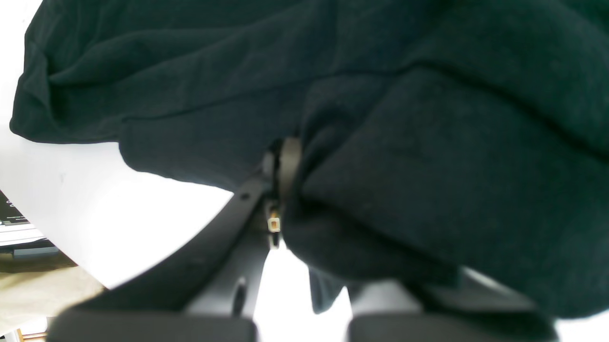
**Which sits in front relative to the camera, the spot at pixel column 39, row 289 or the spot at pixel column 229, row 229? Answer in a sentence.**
Comparing how far the spot at pixel column 39, row 289 and the spot at pixel column 229, row 229 are from the camera, the nearer is the spot at pixel column 229, row 229.

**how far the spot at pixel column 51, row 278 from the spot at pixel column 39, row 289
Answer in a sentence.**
The direct distance between the spot at pixel column 51, row 278 and the spot at pixel column 39, row 289 works out to 34 millimetres.

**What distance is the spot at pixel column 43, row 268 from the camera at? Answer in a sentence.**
The image puts the spot at pixel column 43, row 268 at a depth of 704 millimetres.

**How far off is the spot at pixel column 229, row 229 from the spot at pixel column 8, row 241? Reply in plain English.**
Straight-line distance, the spot at pixel column 8, row 241 to the spot at pixel column 229, row 229: 984 millimetres.

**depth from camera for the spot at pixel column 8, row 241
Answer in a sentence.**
The camera depth at the spot at pixel column 8, row 241 is 670 millimetres.

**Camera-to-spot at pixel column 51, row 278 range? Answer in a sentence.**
Seen from the camera, the spot at pixel column 51, row 278 lies at a depth of 710 millimetres.

